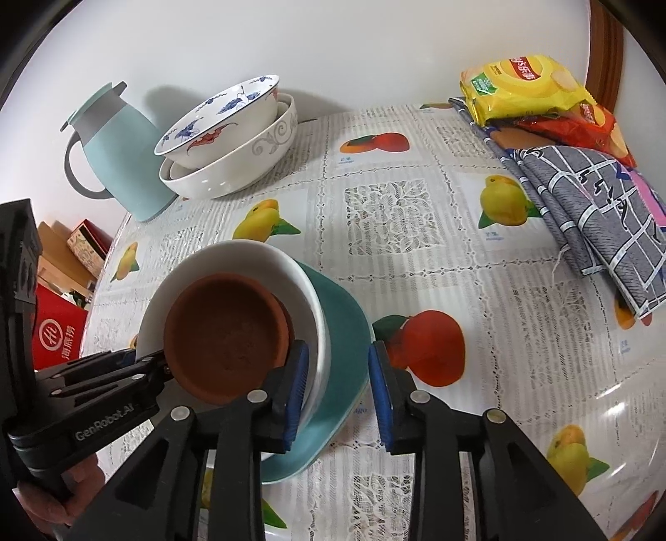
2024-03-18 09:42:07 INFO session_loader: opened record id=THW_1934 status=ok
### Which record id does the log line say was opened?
THW_1934

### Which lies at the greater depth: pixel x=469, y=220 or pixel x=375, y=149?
I think pixel x=375, y=149.

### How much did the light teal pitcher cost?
The photo can't show what the pitcher cost, so I can't tell.

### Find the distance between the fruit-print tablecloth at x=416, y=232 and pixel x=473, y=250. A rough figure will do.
Around 49 millimeters.

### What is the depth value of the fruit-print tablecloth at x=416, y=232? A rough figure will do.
I'd estimate 202 millimeters.

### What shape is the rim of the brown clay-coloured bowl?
Round

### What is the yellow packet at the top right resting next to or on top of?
The yellow packet is on top of an orange-red packet and some folded grey cloth.

